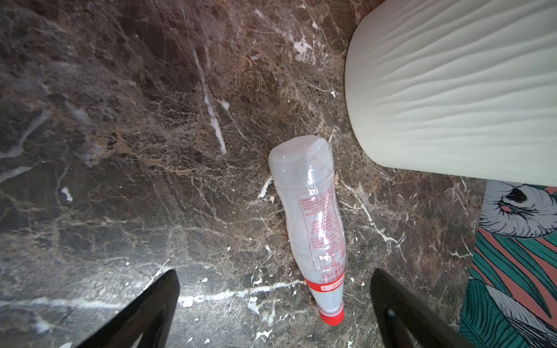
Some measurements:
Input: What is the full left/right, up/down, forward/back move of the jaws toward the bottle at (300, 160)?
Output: Right: 2.1 cm, up: 2.4 cm, forward: 7.8 cm.
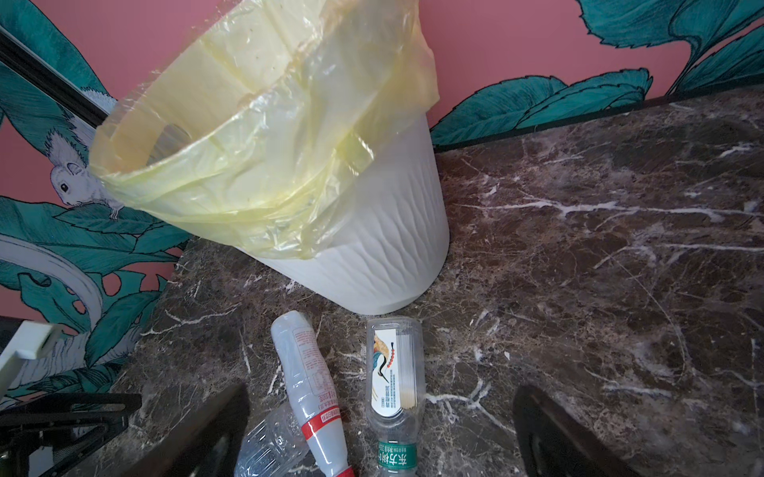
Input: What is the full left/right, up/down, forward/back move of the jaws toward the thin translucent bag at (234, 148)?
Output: Left: 7.5 cm, up: 6.8 cm, forward: 8.0 cm.
